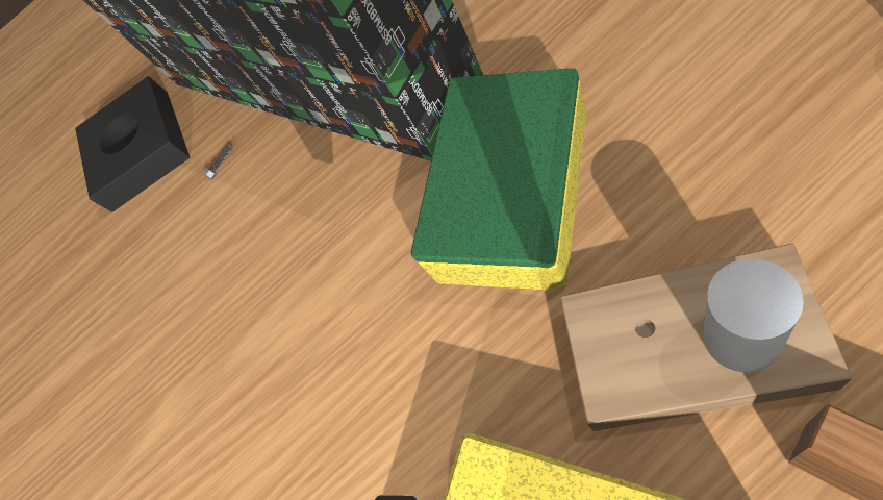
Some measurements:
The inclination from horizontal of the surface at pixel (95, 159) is 0°.
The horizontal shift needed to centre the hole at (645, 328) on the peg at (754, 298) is 1.3 in.
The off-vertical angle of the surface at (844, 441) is 90°.
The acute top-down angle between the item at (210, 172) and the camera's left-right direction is 56°.
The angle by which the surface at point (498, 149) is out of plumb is 90°.
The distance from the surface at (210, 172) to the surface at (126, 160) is 2.4 in.
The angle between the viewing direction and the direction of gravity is 32°.
